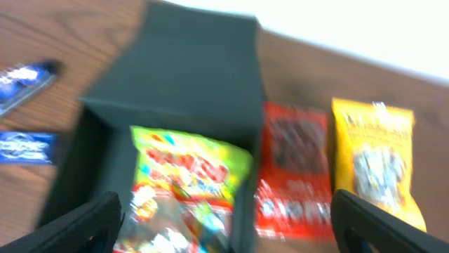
From the TCP, which is closer: the Haribo bag at (373, 125) or the red packet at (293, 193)?
Answer: red packet
Does the blue stick wrapper at (27, 147) lie left or right of the jaws?
Answer: left
Along the approach axis only, how far from the fingertips to the blue stick wrapper at (27, 147) in centimetres? Just the number.
Answer: 16.1
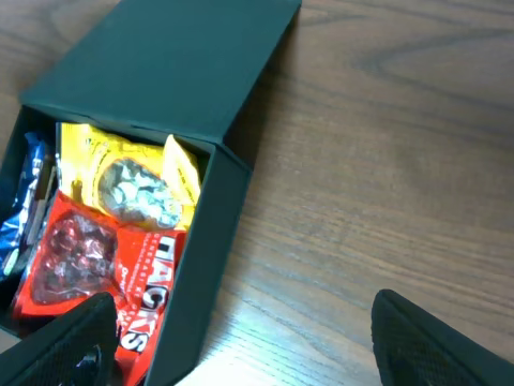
Does the blue stick wrapper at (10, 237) lie left or right of the jaws?
Answer: left
Along the approach axis only, how far from the fingertips to the lid at (160, 73) in centimetres? Just the number.
Answer: 24.0
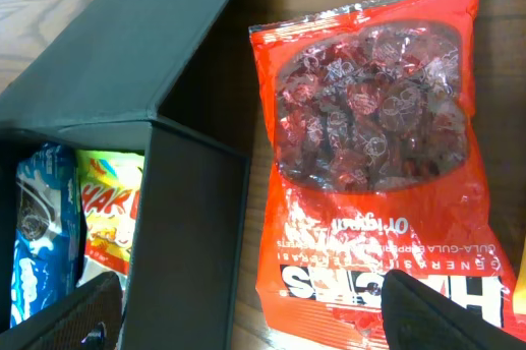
Does the lid lie left or right of the jaws?
Answer: left
Along the approach axis only, how far from the fingertips to the lid in centimetres? Just the number.
Answer: 12.9
